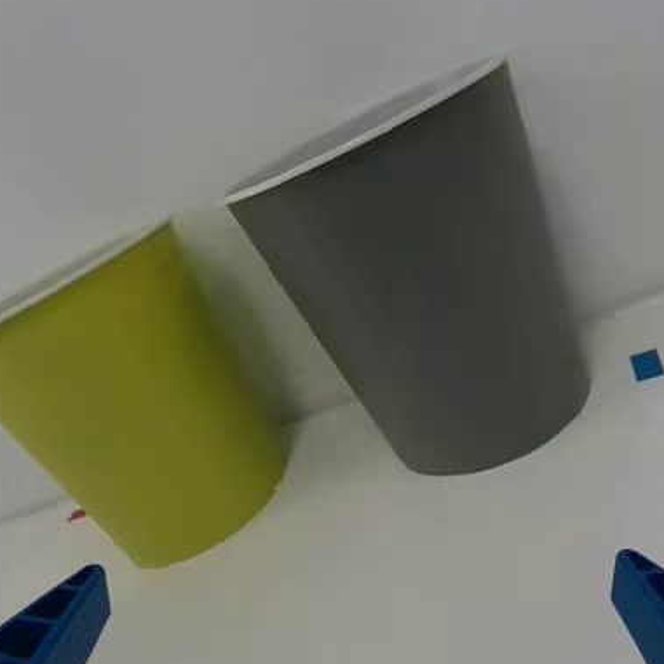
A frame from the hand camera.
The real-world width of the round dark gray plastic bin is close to 6.2 inches.
